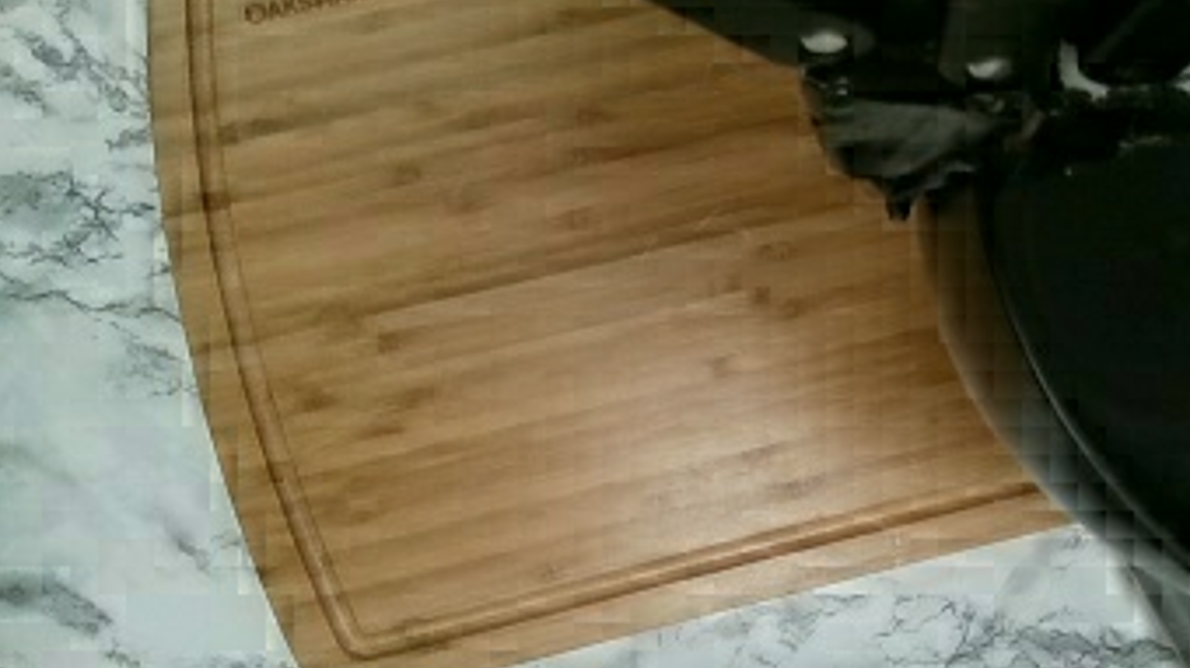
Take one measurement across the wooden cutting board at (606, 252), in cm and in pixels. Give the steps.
Actual span ≈ 24.6 cm
Opposite edges: (197, 357), (851, 190)
Span in pixels = √((851 - 197)² + (357 - 190)²) = 675 px
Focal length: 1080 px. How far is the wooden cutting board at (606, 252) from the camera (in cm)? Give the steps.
Distance = focal length × actual span / span in pixels = 1080 × 24.6 / 675 = 39.4 cm
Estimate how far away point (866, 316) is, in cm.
40.4
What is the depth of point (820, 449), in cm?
40.1
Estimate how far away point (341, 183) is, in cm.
39.5
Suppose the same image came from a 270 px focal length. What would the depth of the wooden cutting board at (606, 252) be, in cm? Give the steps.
Distance = focal length × actual span / span in pixels = 270 × 24.6 / 675 = 9.8 cm
